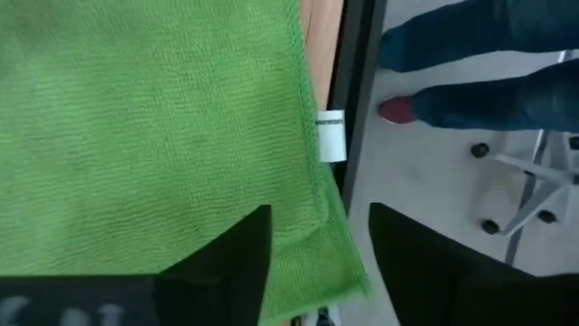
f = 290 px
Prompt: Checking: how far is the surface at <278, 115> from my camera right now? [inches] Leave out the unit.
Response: 5.1

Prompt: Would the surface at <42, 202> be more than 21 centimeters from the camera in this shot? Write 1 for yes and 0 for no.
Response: 0

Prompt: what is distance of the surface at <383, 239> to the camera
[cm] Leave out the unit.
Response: 9.1

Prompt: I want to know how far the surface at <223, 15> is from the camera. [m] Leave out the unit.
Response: 0.116

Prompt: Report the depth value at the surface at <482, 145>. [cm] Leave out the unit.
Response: 102.0

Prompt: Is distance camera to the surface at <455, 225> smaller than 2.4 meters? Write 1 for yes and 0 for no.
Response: 1

